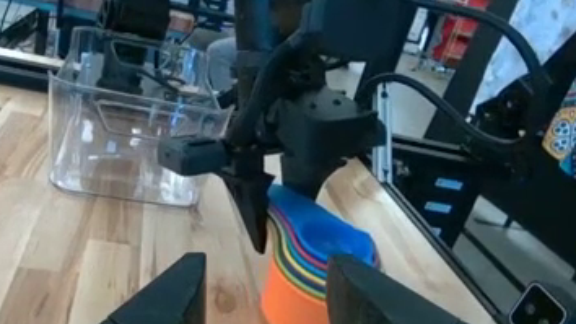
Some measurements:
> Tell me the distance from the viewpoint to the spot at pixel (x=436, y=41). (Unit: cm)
448.5 centimeters
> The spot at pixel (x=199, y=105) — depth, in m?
0.466 meters
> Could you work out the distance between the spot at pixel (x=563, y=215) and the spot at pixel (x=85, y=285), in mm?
3082 millimeters
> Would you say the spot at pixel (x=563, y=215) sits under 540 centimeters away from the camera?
yep
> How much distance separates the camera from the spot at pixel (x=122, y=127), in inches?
18.3 inches
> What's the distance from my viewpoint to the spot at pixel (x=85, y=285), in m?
0.360 meters
